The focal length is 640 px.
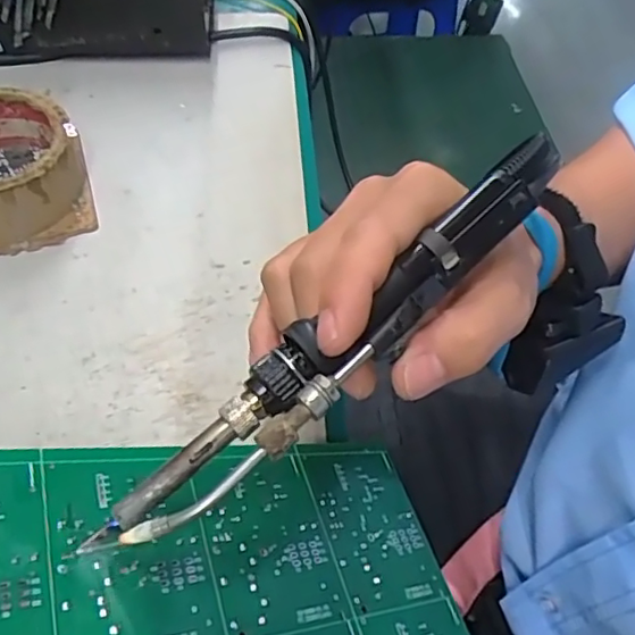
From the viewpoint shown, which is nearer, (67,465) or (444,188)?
(67,465)

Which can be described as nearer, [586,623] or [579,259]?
[579,259]

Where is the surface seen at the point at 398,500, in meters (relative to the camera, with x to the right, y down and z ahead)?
(0.034, 0.077, 0.283)

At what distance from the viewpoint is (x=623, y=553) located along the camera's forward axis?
1.096 ft

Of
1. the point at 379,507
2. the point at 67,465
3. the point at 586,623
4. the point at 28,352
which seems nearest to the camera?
the point at 67,465

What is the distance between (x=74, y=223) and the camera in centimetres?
34.9

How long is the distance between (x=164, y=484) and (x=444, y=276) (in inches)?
4.54

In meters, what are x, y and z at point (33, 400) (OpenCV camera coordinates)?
(-0.130, 0.037, 0.296)

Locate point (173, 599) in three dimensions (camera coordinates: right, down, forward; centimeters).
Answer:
(-4.4, 8.5, 20.4)

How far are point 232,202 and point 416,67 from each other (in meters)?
0.68

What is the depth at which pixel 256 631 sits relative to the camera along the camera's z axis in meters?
0.21

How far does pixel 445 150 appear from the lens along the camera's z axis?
0.83 metres

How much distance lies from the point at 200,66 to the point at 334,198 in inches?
5.62

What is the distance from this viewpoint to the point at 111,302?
1.071 feet

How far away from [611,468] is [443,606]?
0.473 ft

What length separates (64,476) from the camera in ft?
0.69

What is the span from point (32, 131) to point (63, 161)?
0.06 meters

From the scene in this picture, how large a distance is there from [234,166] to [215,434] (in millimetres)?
226

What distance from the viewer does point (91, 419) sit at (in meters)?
0.29

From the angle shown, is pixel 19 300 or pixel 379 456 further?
pixel 19 300

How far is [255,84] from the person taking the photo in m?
0.44

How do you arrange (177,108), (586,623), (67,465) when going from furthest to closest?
(177,108) → (586,623) → (67,465)

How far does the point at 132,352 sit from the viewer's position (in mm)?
312
